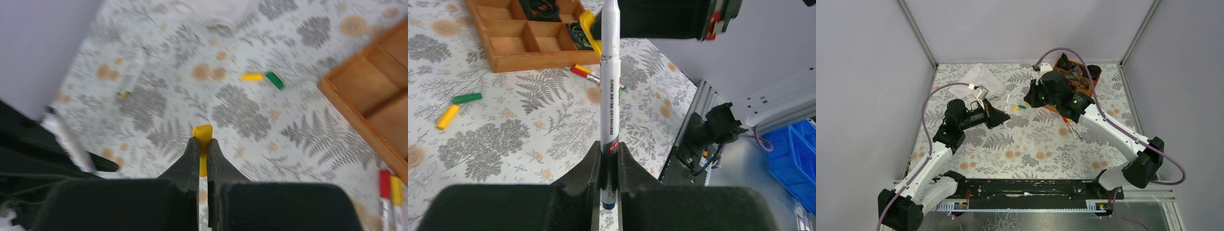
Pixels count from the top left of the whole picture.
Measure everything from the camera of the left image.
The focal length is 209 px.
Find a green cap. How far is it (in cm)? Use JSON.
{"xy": [275, 80], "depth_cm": 38.6}
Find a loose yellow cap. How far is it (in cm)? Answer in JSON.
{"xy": [252, 76], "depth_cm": 40.1}
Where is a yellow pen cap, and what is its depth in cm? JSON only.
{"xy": [202, 132], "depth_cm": 13.6}
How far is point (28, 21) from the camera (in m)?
0.505
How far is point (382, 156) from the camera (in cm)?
31.2
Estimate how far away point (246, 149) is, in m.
0.395
